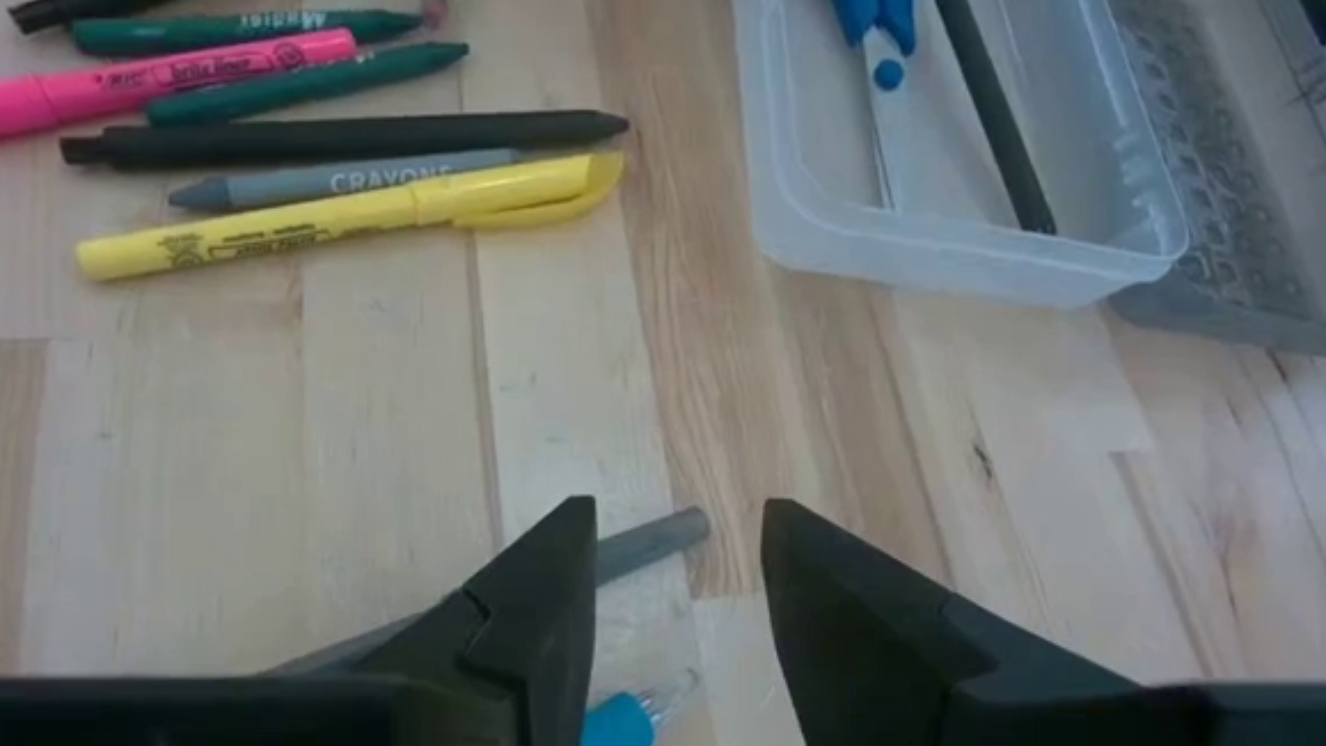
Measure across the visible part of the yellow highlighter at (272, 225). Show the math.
True size ≈ 13.4 cm
Opposite edges: (77, 250), (618, 183)
Apparent size = √((618 − 77)² + (250 − 183)²) = 545 px
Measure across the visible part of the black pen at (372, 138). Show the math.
True size ≈ 14.7 cm
Opposite edges: (63, 151), (628, 129)
Apparent size = √((628 − 63)² + (151 − 129)²) = 565 px
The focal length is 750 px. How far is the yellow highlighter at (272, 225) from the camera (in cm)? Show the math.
Depth = focal length × true size / apparent size = 750 × 13.4 / 545 = 18.4 cm
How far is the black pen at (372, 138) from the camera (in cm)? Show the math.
Depth = focal length × true size / apparent size = 750 × 14.7 / 565 = 19.5 cm
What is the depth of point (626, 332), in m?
0.204
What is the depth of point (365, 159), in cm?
20.3
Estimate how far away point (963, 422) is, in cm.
22.6
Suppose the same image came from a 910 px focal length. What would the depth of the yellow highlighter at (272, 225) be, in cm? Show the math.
Depth = focal length × true size / apparent size = 910 × 13.4 / 545 = 22.4 cm
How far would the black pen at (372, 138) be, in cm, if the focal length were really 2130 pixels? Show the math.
Depth = focal length × true size / apparent size = 2130 × 14.7 / 565 = 55.4 cm
